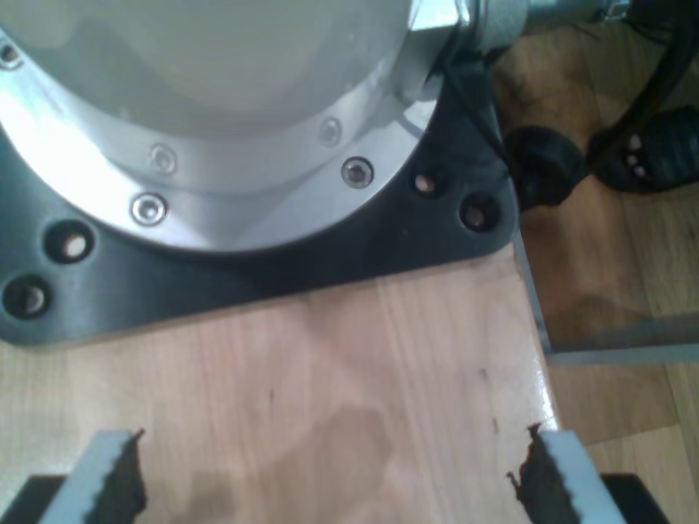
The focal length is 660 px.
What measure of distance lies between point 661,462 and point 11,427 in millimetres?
1032

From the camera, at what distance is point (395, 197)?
173 mm

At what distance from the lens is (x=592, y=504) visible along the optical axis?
0.103m

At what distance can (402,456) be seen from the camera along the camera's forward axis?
7.07 inches

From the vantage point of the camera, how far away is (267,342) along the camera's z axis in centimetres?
18.0

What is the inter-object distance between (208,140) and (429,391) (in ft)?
0.346

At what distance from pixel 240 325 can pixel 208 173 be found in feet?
0.230

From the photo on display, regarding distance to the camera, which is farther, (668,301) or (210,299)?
(668,301)

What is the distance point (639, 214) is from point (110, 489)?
3.598 ft

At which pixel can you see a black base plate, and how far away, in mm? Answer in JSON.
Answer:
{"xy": [273, 262], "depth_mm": 166}

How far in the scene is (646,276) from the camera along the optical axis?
1063 millimetres

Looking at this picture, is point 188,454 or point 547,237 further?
point 547,237

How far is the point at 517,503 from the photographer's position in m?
0.181

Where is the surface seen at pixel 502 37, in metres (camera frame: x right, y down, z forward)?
(0.035, -0.053, 0.154)

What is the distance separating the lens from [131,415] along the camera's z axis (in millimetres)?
173

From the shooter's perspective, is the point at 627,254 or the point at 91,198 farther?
the point at 627,254

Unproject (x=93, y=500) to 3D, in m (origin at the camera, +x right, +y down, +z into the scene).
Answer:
(-0.040, 0.037, 0.105)

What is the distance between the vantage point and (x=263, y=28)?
7.5cm
